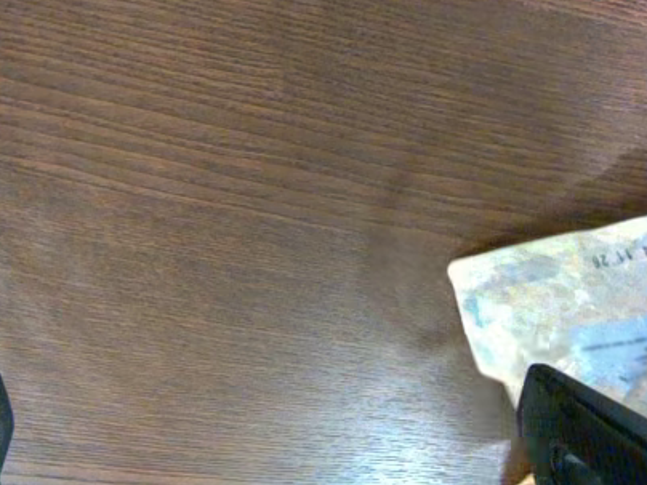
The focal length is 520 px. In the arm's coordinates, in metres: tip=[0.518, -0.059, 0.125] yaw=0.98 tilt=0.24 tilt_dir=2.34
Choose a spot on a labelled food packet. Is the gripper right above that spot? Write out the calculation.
Labelled food packet: pixel (631, 301)
Where the gripper would land: (250, 222)
Gap right in the image ≈ 0.177 m
Gap up in the image ≈ -0.036 m
Image right, in the arm's axes = (cos(yaw), sin(yaw)) = (cos(0.98), sin(0.98)) = (0.557, 0.830)
Image up, in the arm's axes = (-sin(yaw), cos(yaw)) = (-0.830, 0.557)
Move = gap right × image right + gap up × image up = 0.177 × (0.557, 0.830) + (-0.036) × (-0.830, 0.557) = (0.128, 0.127) m
Goal = tip + move = (0.518, -0.059) + (0.128, 0.127) = (0.646, 0.068) m
Length of the move = √(0.128² + 0.127²) = 0.180 m
Lined up (within 0.02 m)? 0.180 ≥ 0.02, so no
